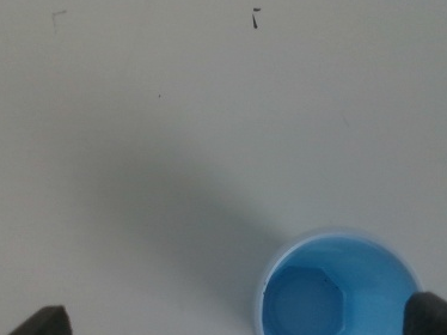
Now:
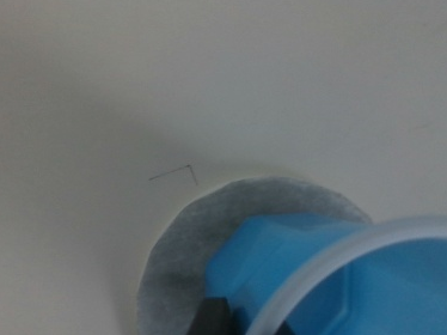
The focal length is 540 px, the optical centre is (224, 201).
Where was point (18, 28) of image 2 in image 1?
[422, 7]
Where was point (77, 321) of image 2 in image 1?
[446, 162]
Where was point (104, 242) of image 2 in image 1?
out of view
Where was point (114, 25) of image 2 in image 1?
out of view
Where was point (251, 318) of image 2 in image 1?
on the gripper
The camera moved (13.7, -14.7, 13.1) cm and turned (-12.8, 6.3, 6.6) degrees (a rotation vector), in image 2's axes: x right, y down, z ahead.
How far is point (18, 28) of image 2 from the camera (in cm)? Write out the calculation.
In image 1: (422, 7)
Lens distortion: small
Without the rotation = (422, 7) rotated by (12.8, -6.3, -6.6) degrees = (343, -155)
Shift in x = 343 - 18 = 325 px
Pixels from centre = 343 - 224 = 119 px
Depth = (focal length * move right - pixels from centre * move ahead) / shift = (540 * 13.7 - 119 * 13.1) / 325 = (7398 - 1558.9) / 325 = 5839.1 / 325 = 18.0 cm
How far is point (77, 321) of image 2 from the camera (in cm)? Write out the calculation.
In image 1: (446, 162)
Lens distortion: small
Without the rotation = (446, 162) rotated by (12.8, -6.3, -6.6) degrees = (375, 18)
Shift in y = 18 - 321 = -303 px
Pixels from centre = 18 - 201 = -183 px
Depth = (focal length * move down - pixels from centre * move ahead) / shift = (540 * (-14.7) - (-183) * 13.1) / (-303) = (-7938 - (-2397.3)) / (-303) = -5540.7 / (-303) = 18.3 cm
